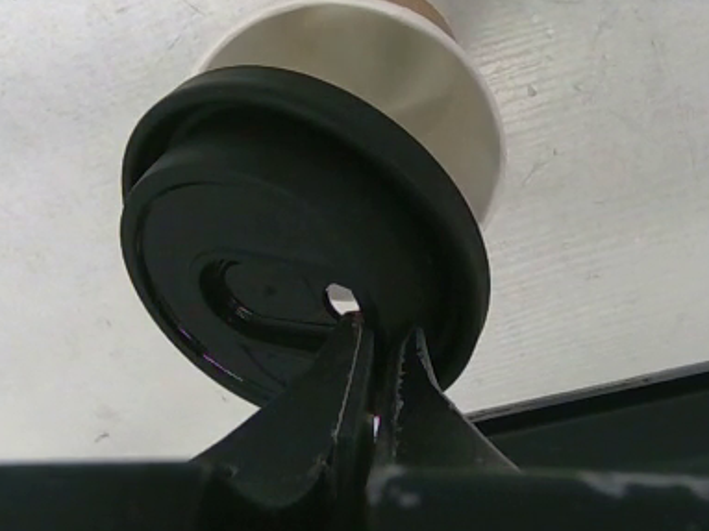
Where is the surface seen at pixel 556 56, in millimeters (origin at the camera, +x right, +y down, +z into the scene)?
(75, -77, 263)

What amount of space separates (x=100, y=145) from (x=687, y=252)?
9.79 inches

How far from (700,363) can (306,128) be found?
264 mm

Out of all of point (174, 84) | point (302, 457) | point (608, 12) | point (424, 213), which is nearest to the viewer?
point (302, 457)

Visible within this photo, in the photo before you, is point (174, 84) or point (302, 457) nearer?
point (302, 457)

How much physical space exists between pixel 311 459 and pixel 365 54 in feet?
0.385

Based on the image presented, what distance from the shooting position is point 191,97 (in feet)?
0.477

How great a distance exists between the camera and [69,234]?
1.086 ft

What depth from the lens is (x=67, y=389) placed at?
38.1cm

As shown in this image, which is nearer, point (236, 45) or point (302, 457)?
point (302, 457)

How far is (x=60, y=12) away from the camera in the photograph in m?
0.278

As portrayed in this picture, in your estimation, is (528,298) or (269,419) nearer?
(269,419)

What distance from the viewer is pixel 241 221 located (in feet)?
0.466

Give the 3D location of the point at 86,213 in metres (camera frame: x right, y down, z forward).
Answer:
(-0.116, -0.023, 0.324)

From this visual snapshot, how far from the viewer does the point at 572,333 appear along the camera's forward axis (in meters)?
0.327

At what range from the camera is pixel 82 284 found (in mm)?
345

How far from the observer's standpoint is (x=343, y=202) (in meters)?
0.132

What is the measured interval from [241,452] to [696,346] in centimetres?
29.3

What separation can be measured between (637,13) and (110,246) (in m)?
0.239

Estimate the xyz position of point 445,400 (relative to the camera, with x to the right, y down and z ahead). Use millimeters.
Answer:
(12, 18, 99)

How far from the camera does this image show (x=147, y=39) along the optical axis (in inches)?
11.02

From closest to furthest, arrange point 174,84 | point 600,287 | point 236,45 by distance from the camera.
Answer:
point 236,45, point 174,84, point 600,287

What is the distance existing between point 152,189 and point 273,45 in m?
0.052
